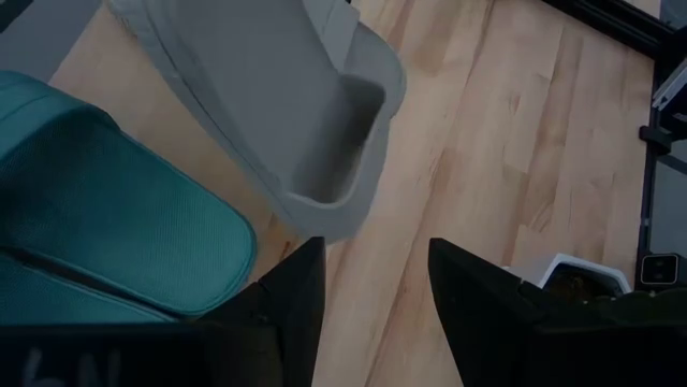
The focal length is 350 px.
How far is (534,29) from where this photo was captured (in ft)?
2.02

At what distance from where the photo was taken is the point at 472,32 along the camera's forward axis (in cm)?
58.0

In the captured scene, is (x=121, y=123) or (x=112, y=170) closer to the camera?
(x=112, y=170)

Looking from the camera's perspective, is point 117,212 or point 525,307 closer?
point 525,307

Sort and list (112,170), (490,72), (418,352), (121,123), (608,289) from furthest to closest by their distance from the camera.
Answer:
(490,72) > (418,352) > (608,289) > (121,123) > (112,170)

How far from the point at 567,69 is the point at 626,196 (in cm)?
23.7

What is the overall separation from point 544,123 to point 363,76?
1.349 feet

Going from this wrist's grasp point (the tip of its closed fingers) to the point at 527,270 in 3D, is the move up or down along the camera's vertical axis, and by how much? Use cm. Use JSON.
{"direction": "down", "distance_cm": 5.5}

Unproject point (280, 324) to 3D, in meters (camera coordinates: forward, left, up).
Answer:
(0.060, 0.011, -0.022)

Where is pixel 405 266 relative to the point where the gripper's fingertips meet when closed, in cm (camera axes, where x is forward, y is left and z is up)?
(33.1, -6.5, -6.9)

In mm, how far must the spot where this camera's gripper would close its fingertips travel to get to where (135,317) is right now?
182

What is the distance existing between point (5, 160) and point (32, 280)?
73 millimetres

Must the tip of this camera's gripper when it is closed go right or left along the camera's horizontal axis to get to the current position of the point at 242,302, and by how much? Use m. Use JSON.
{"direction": "left", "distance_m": 0.030}

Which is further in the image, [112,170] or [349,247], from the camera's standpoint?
[349,247]

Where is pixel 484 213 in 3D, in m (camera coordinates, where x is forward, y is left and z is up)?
(0.487, -0.195, -0.024)

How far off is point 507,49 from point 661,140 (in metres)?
0.31

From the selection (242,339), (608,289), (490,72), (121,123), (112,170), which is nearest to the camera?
(242,339)

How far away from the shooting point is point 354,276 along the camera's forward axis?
0.42m

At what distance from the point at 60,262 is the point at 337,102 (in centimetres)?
21.5

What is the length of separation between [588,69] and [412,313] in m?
0.55

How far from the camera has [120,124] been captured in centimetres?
27.1

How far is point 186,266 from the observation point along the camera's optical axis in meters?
0.23

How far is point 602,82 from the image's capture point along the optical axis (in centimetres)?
61.4

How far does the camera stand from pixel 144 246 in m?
0.23

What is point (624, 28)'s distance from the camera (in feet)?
2.11

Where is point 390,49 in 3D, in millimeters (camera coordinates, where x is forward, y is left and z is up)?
(312, -40, 132)

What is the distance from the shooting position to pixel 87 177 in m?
0.23
